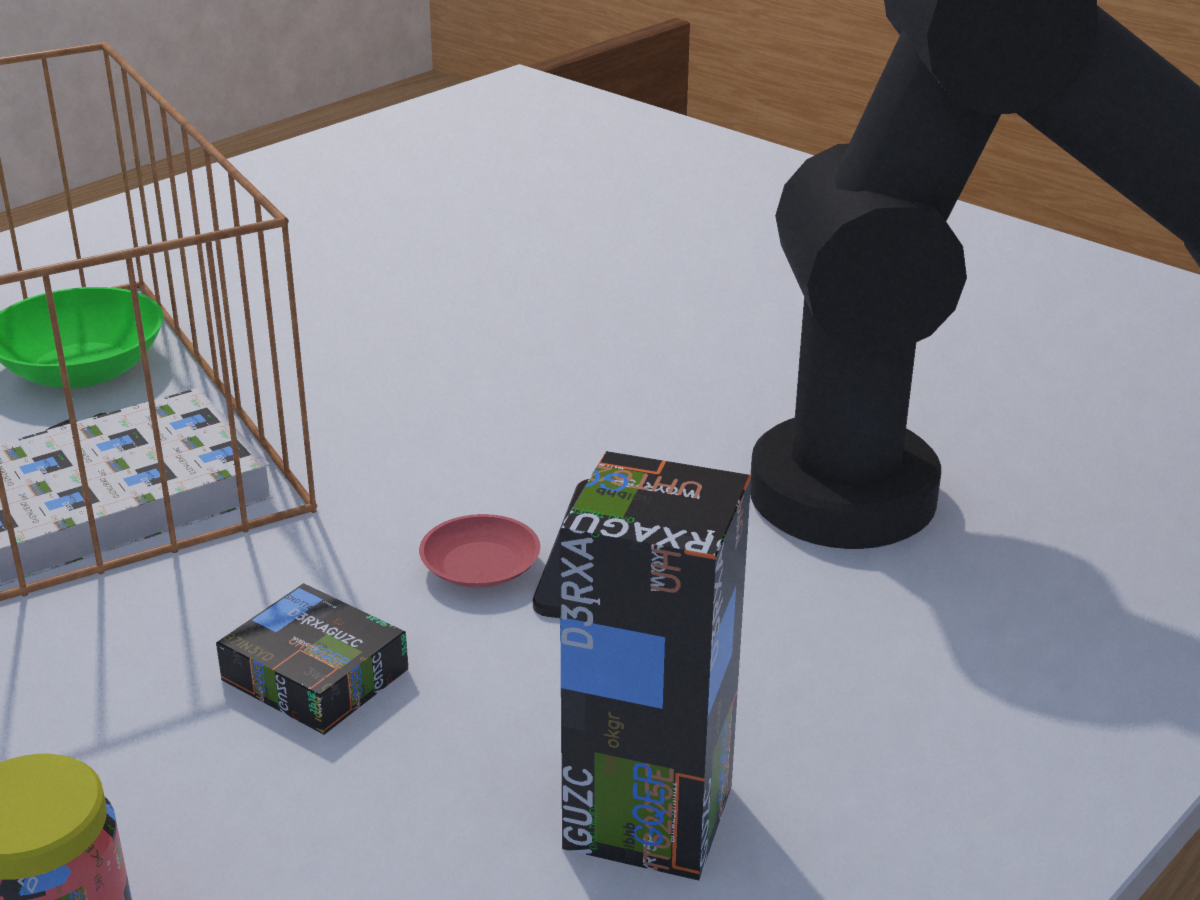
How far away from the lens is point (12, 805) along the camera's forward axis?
28.08 inches

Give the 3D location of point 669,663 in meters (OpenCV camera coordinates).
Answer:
(0.032, 0.098, 0.751)

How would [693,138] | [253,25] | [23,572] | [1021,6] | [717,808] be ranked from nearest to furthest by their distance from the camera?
[717,808]
[1021,6]
[23,572]
[693,138]
[253,25]

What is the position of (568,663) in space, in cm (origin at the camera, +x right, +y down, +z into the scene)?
(-1.5, 10.1, 77.0)

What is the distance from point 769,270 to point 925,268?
465mm

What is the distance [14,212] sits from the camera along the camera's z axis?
3249 mm

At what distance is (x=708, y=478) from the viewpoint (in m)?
0.768

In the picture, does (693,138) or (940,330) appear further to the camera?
(693,138)

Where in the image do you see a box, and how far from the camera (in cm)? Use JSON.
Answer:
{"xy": [650, 659], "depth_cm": 75.4}

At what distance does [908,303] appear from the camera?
98.4cm

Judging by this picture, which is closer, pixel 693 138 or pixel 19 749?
pixel 19 749

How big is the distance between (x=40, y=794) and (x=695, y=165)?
3.546 feet

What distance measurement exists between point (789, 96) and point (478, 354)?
7.221 feet

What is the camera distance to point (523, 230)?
1504mm

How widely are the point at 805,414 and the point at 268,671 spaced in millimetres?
382

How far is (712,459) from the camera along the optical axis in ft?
3.811

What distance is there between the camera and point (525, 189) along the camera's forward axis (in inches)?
62.55

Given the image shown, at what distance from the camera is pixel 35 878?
2.290ft
